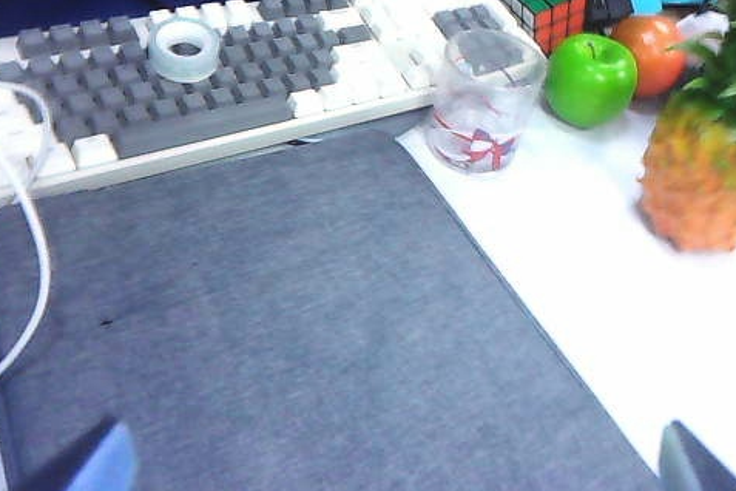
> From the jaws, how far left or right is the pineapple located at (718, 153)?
Right: 18.6 cm
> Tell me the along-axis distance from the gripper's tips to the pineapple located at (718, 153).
36.3 cm
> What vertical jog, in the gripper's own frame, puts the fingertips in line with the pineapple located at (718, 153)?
Down: 16.1 cm
